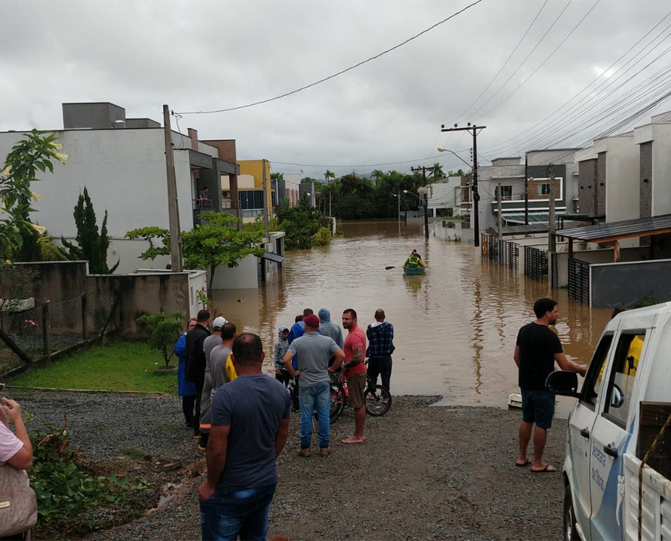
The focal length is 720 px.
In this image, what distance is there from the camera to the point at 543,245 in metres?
41.2

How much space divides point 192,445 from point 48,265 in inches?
489

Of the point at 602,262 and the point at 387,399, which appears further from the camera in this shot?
the point at 602,262

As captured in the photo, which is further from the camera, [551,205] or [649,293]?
[551,205]

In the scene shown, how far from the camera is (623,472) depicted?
139 inches

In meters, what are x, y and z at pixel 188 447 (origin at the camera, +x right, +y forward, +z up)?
(-1.84, 8.95, -2.21)

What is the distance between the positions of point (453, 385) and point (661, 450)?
12.1 m

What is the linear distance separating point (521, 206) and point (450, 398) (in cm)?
6111

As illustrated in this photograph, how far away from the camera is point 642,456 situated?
3377 mm

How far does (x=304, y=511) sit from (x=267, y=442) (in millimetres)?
2491

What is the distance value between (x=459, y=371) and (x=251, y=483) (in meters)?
13.0

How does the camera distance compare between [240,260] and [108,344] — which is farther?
[240,260]

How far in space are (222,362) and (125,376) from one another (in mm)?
7879

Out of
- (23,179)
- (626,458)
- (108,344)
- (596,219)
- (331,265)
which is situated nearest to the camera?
(626,458)

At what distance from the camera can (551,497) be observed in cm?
685

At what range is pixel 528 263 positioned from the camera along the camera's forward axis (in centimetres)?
3725

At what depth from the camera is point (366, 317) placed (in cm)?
2658

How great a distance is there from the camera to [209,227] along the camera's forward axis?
28.9 metres

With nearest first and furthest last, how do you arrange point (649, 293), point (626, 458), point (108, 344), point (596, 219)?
point (626, 458), point (108, 344), point (649, 293), point (596, 219)

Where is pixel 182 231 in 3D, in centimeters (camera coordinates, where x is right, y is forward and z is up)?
(-665, 3116, 171)

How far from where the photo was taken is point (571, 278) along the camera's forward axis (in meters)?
29.4

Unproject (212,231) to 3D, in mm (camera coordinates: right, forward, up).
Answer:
(-4897, 28672, 1550)

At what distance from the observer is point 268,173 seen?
66.6 meters
